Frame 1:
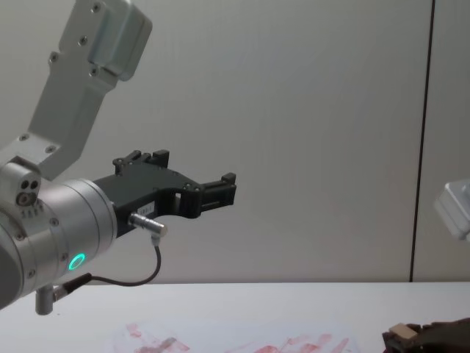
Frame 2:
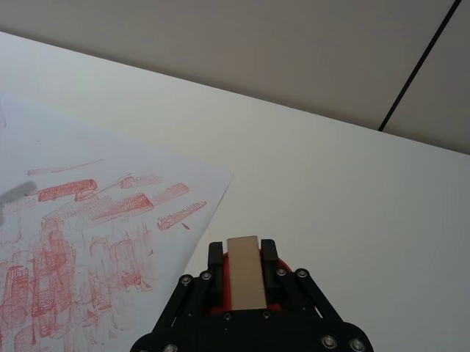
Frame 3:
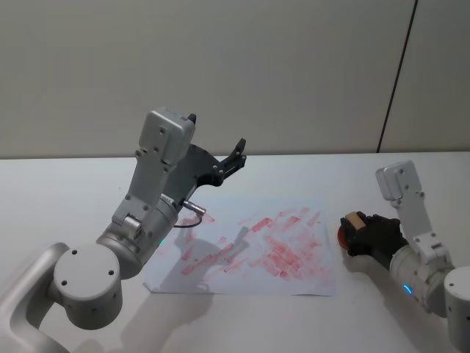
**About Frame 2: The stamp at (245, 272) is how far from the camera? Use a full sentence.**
From the look of it, the stamp at (245, 272) is 0.153 m from the camera.

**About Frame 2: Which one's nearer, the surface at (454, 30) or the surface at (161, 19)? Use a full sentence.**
When the surface at (454, 30) and the surface at (161, 19) are compared by distance to the camera, the closer is the surface at (454, 30).

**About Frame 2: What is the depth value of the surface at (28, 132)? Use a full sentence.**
Measured from the camera, the surface at (28, 132) is 0.271 m away.

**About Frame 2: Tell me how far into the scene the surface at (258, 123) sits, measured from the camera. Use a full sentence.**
From the look of it, the surface at (258, 123) is 0.301 m from the camera.

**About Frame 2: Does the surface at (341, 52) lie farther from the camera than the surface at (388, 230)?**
Yes

